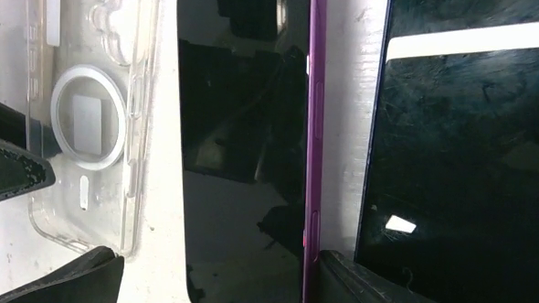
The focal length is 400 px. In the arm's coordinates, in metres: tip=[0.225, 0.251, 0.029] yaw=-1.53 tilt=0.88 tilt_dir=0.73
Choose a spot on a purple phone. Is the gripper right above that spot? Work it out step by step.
Purple phone: pixel (246, 170)
Where the gripper would land: (239, 244)
Error right in the picture: about 0.002 m
Error up in the picture: about 0.030 m
Picture right, in the arm's axes = (cos(yaw), sin(yaw)) = (cos(-1.53), sin(-1.53)) = (0.041, -0.999)
Picture up, in the arm's axes = (-sin(yaw), cos(yaw)) = (0.999, 0.041)
Move = error right * picture right + error up * picture up = 0.002 * (0.041, -0.999) + 0.030 * (0.999, 0.041) = (0.030, -0.001) m
New position = tip + move = (0.225, 0.251) + (0.030, -0.001) = (0.255, 0.250) m
Length of the move = sqrt(0.030^2 + (-0.001)^2) = 0.030 m
Lined up (within 0.02 m)? 0.030 >= 0.02, so no
